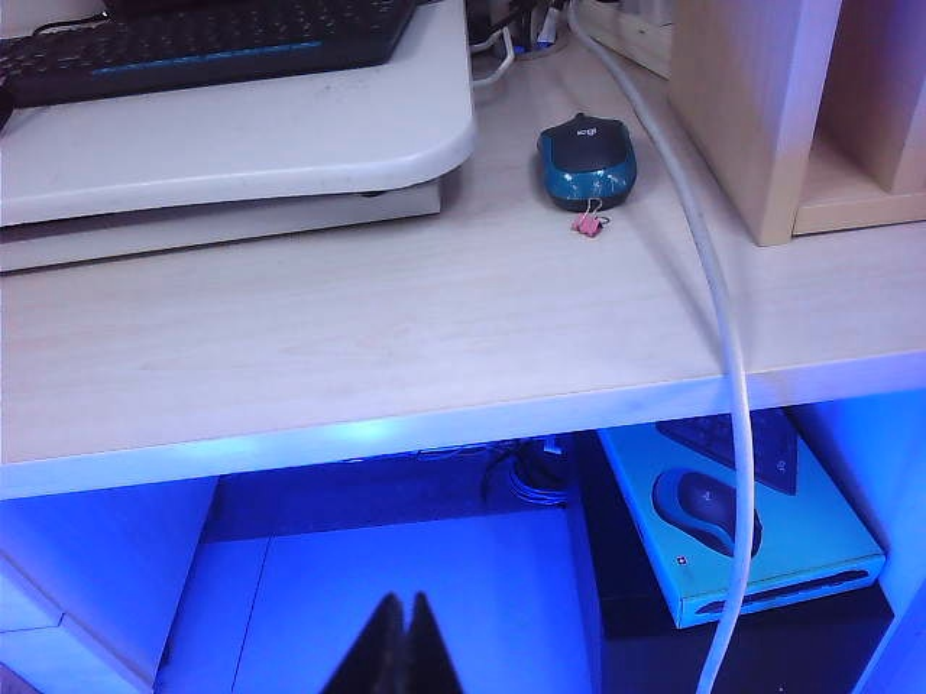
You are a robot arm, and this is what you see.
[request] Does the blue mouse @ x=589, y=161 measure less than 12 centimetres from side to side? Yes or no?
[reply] yes
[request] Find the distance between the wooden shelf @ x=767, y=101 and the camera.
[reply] 31.4 centimetres
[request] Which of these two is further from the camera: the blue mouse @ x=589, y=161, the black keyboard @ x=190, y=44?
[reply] the black keyboard
